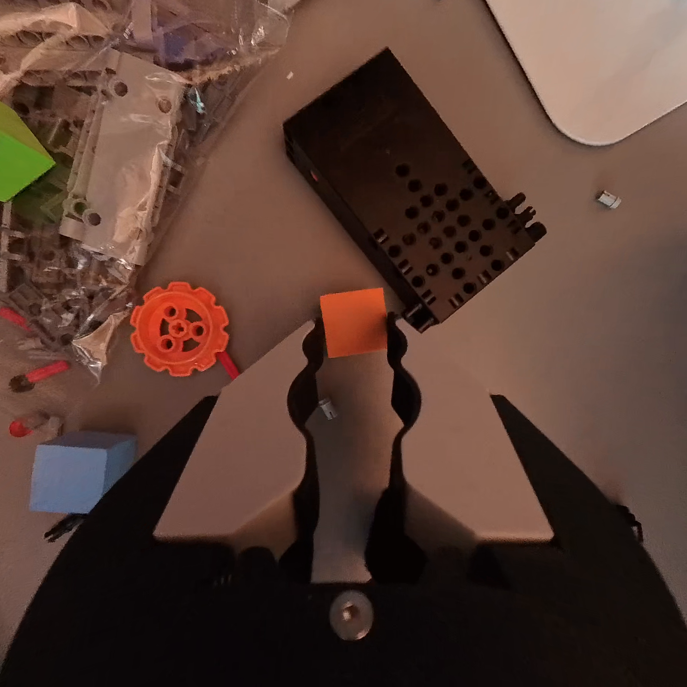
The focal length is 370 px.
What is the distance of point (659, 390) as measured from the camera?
0.617ft

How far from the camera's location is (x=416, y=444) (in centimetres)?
7.9

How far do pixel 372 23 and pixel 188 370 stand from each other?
0.19 metres

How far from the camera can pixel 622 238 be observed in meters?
0.19

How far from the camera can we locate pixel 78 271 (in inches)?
6.10

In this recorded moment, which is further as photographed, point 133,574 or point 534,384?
point 534,384

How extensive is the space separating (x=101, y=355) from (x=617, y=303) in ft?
0.81

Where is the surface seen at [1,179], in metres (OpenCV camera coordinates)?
(-0.122, -0.058, 0.140)

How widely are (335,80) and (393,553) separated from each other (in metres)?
0.23

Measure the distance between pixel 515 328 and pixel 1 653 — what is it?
0.27m

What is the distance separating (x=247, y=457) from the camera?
0.08m

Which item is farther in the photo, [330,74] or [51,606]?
[330,74]

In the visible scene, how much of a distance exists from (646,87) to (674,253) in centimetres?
8.6

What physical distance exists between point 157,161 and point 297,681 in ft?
0.54

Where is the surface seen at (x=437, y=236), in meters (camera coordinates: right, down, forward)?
(0.040, -0.045, 0.159)

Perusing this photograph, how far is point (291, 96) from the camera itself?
182 millimetres

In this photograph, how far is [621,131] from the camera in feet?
0.62

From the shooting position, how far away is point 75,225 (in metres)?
0.15

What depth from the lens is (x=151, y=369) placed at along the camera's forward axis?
17.1cm

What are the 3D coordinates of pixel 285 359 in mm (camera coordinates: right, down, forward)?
(-16, 5, 107)
